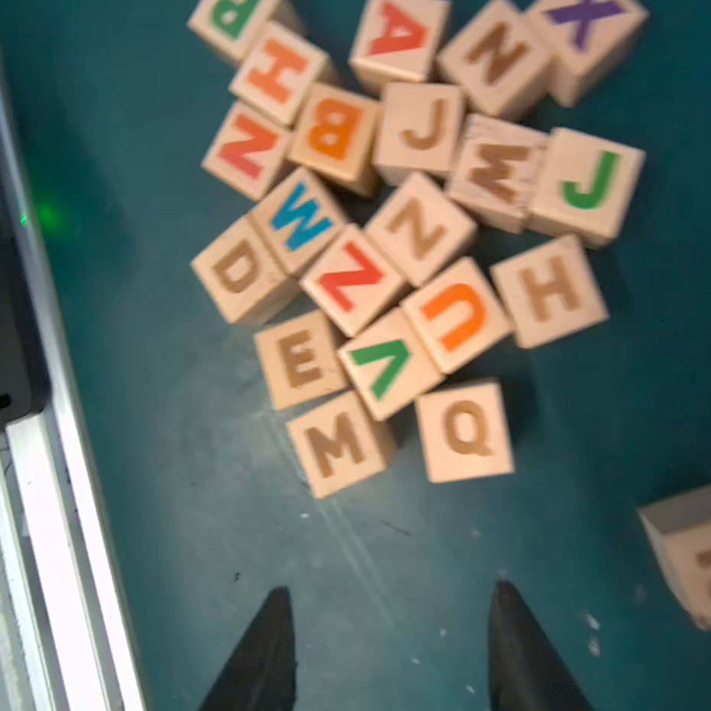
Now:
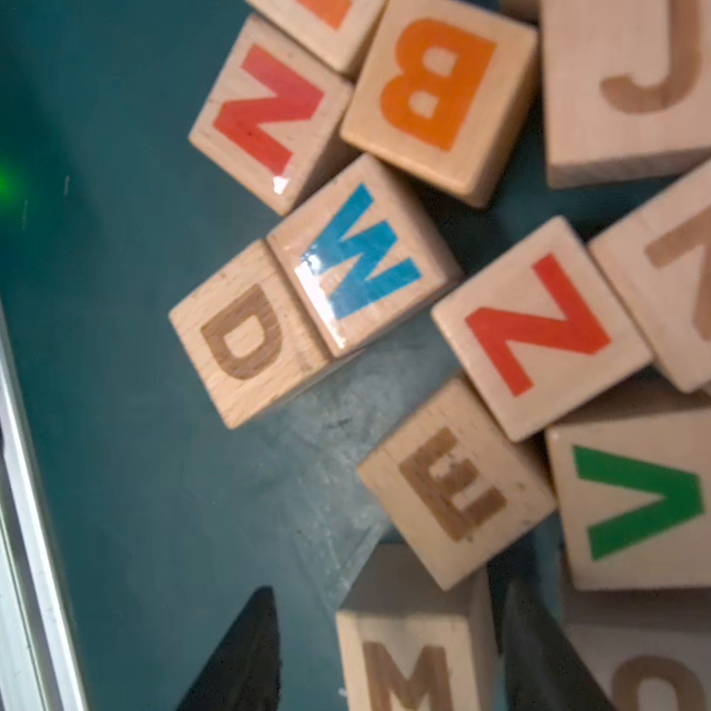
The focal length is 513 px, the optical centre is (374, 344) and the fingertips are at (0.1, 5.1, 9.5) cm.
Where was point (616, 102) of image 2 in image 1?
[406, 142]
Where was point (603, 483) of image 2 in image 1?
[365, 363]
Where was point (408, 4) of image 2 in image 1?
[319, 92]
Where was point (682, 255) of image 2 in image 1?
[401, 225]
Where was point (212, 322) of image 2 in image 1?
[218, 262]
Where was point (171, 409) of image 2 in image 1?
[180, 343]
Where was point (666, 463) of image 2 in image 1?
[388, 340]
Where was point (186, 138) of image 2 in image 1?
[199, 165]
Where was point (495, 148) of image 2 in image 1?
[363, 161]
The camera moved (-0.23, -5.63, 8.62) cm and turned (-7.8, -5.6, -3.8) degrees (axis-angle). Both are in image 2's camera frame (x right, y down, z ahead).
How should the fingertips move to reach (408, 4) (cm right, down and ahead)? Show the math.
Match in image 1: (319, 92)
Lens distortion: small, but non-square pixels can throw off triangulation
Depth by eye ≈ 9.8 cm
Right of the camera ≈ 0.6 cm
Down from the camera ≈ -6.1 cm
Offset = (right, down, depth) - fingertips = (0.6, -6.1, 9.8) - (0.1, 5.1, 9.5) = (0.5, -11.2, 0.3) cm
Would closing now pinch that exact spot? no
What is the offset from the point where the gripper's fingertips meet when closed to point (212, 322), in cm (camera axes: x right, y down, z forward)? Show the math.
Match in image 1: (218, 262)
Lens distortion: small
With the camera's turn undone = (218, 262) rotated by (7.8, 5.6, 3.8) degrees = (275, 183)
Shift in y = 183 - 322 = -139 px
Pixels from centre = 183 - 344 = -161 px
Depth = (focal length · move down - pixels from centre · move ahead) / shift = (513 · (-5.63) - (-161) · 8.62) / (-139) = (-2888.19 - (-1387.82)) / (-139) = -1500.37 / (-139) = 10.8 cm
Right of the camera = (x - centre x) · depth / focal length = (212 - 374) · 10.8 / 513 = -3.4 cm
Down from the camera = (y - centre y) · depth / focal length = (322 - 344) · 10.8 / 513 = -0.5 cm
Offset = (right, down, depth) - fingertips = (-3.4, -0.5, 10.8) - (0.1, 5.1, 9.5) = (-3.5, -5.6, 1.3) cm
Would closing now pinch that exact spot? no
